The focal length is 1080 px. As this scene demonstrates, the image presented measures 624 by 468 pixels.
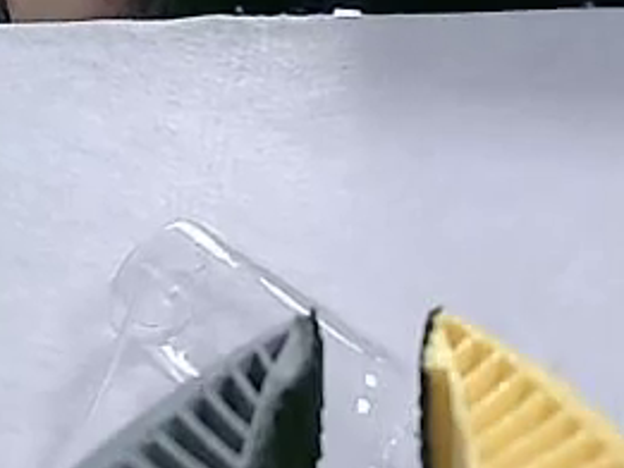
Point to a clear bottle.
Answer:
[202, 304]

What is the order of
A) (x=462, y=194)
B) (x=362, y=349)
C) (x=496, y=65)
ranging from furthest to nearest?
(x=496, y=65)
(x=462, y=194)
(x=362, y=349)

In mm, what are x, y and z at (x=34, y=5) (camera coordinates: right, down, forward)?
(-247, -204, 972)

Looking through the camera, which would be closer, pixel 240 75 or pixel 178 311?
pixel 178 311

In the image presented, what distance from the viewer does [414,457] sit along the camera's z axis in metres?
0.288

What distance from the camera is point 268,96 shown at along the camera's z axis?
423mm

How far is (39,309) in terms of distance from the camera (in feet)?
1.134

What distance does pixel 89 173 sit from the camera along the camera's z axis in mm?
397

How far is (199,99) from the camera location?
428mm

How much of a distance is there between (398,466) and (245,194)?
0.127 metres

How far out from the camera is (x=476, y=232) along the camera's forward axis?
1.154 feet

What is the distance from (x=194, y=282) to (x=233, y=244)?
0.020 meters

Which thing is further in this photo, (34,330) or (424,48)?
(424,48)

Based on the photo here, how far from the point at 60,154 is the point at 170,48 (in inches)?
3.03

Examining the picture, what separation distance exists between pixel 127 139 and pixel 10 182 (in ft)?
0.145

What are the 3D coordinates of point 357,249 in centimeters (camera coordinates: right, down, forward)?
(1.5, 0.5, 35.2)

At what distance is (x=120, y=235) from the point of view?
369mm

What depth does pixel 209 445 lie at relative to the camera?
0.104 m
